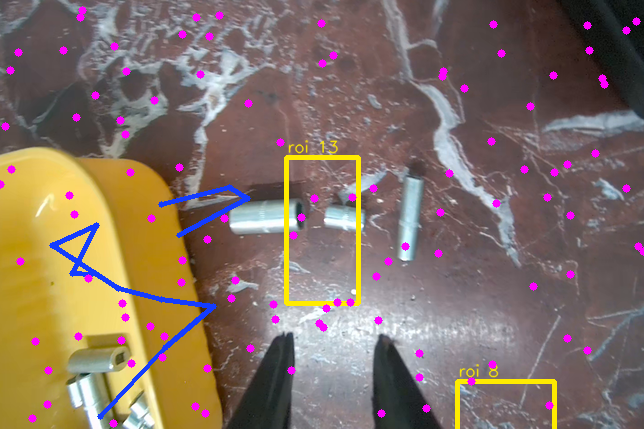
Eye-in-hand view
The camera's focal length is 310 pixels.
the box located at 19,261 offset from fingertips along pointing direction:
5.0 inches
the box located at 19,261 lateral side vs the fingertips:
left
